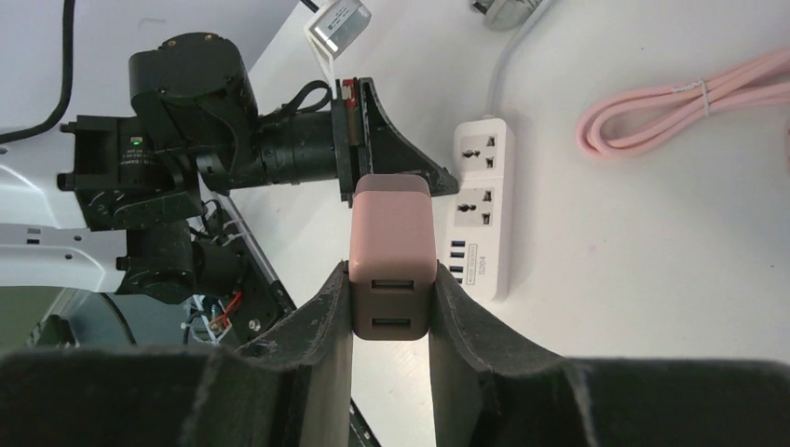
Is the pink plug narrow enough for a parallel gripper with a 6 centimeters stroke?
[A] No
[B] Yes

[B] Yes

Is the pink plug supposed to come closer to the camera or go farther from the camera to get to the strip?
[A] farther
[B] closer

[A] farther

